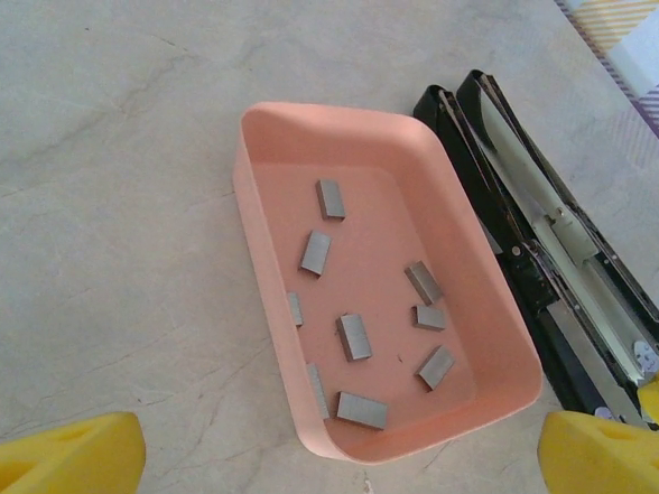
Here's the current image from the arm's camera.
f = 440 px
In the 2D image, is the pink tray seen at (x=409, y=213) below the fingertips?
No.
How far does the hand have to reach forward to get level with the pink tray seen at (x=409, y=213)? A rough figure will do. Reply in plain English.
Approx. 0.22 m.
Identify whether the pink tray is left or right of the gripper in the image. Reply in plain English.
Should be right.
